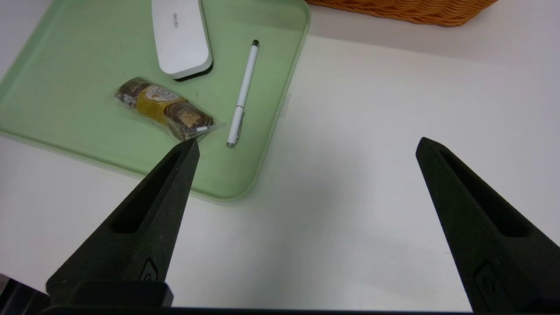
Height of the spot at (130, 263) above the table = 22.2 cm
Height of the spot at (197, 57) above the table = 2.7 cm
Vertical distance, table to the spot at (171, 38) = 3.2 cm
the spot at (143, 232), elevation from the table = 21.6 cm
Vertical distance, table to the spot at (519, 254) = 20.8 cm
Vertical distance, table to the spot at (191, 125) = 3.2 cm
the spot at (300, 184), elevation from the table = 0.0 cm
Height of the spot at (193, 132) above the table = 2.8 cm
